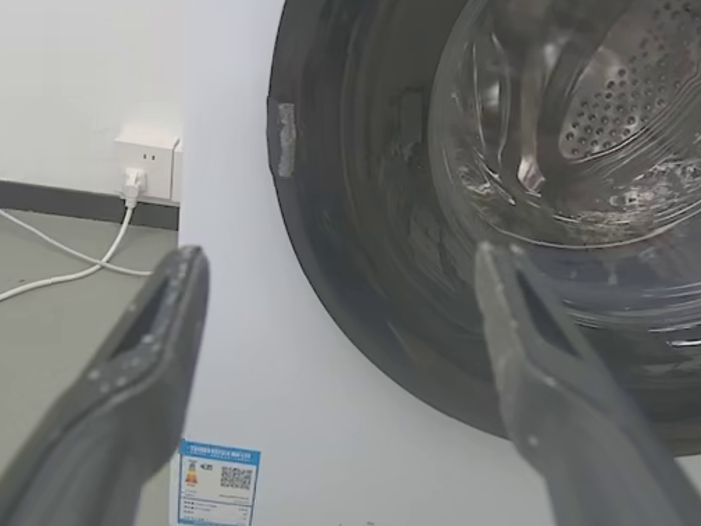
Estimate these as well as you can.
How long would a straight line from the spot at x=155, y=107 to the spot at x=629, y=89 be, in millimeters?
about 839 mm
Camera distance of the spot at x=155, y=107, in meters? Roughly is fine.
about 1.11 m
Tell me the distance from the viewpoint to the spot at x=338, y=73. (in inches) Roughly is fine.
about 16 in
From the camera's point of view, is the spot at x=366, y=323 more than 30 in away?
no
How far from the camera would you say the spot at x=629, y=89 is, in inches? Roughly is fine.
about 18 in
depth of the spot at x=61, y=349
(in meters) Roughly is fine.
about 0.93 m
